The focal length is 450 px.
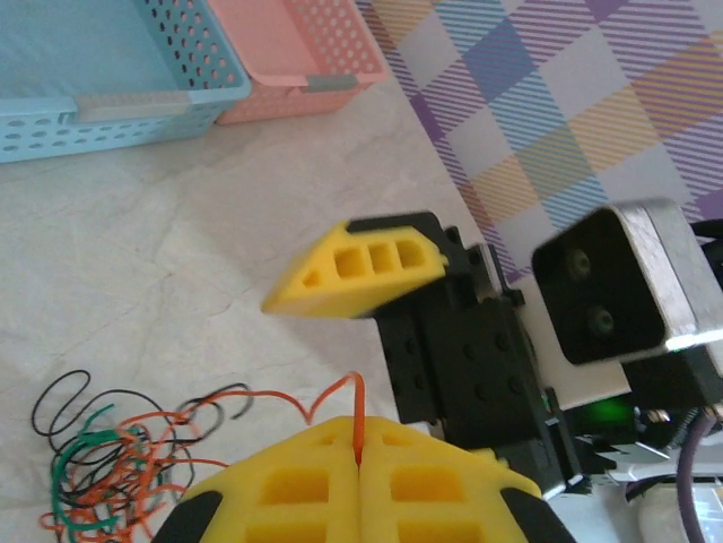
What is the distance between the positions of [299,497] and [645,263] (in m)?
0.103

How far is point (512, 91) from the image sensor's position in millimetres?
672

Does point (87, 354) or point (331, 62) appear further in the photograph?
point (331, 62)

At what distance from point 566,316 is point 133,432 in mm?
287

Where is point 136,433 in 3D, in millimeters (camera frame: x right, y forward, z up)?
(-151, 303, -110)

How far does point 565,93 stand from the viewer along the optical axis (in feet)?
2.065

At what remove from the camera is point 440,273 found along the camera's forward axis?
15.9 cm

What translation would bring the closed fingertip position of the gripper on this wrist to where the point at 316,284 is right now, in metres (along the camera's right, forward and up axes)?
(-0.013, 0.053, 0.031)

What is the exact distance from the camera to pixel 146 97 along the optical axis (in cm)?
30.3

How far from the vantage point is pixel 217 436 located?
0.338 meters

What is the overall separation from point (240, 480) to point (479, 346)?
0.122m

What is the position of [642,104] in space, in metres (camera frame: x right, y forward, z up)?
(0.378, 0.578, 0.222)

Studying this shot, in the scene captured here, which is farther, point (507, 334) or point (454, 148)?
point (454, 148)

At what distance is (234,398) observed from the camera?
1.171ft

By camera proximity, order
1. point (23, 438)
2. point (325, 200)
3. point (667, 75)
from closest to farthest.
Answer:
point (23, 438), point (325, 200), point (667, 75)

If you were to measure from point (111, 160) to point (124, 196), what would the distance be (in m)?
0.033

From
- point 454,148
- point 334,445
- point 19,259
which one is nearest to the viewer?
point 334,445

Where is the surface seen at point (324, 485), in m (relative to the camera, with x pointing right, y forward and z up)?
(-0.005, 0.069, -0.033)

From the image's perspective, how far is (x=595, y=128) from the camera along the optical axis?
620mm

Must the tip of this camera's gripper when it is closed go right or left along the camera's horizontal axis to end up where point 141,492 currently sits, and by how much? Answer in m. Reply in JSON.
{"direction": "left", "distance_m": 0.141}

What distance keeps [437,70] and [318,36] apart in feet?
0.844

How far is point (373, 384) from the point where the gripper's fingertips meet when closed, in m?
0.370

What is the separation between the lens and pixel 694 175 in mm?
570

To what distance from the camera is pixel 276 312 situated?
0.150 meters

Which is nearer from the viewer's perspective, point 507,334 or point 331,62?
point 507,334

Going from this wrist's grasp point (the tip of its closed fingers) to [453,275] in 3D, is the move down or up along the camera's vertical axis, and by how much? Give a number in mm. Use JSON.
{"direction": "up", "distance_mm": 34}

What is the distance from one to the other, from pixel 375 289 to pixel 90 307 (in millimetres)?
253
